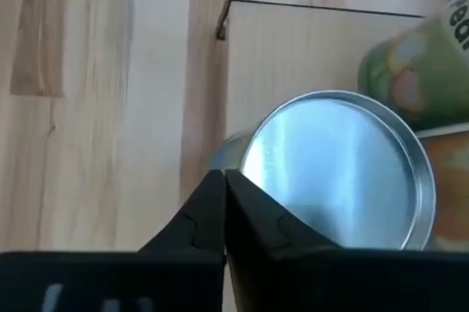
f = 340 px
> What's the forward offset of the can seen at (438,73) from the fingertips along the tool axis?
approx. 2.5 inches
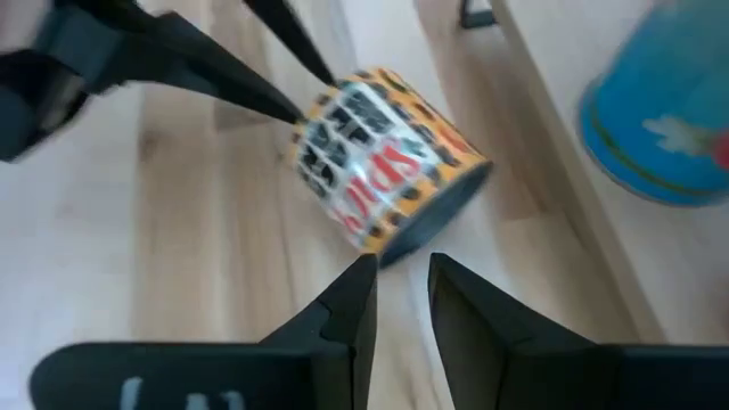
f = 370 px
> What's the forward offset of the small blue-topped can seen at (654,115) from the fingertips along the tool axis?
approx. 0.7 inches
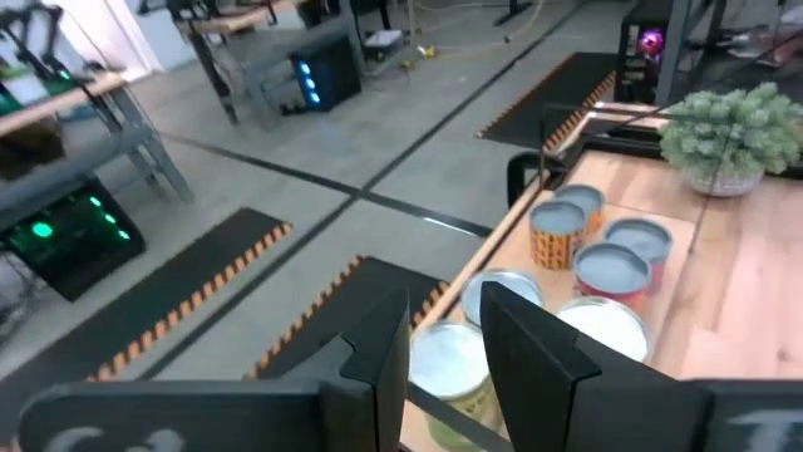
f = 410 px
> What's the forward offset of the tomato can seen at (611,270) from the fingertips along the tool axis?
approx. 9.4 inches
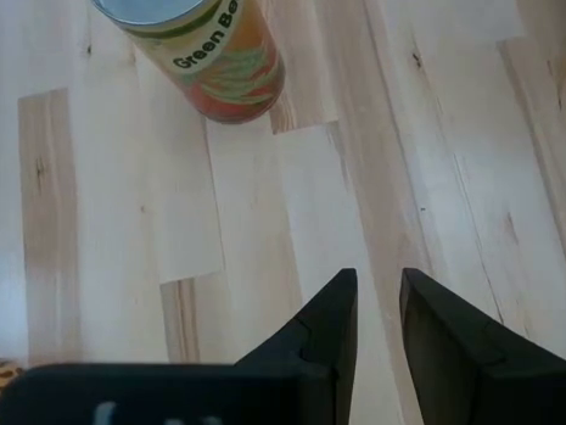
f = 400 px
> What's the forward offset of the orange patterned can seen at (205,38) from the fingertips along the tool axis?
approx. 4.0 inches
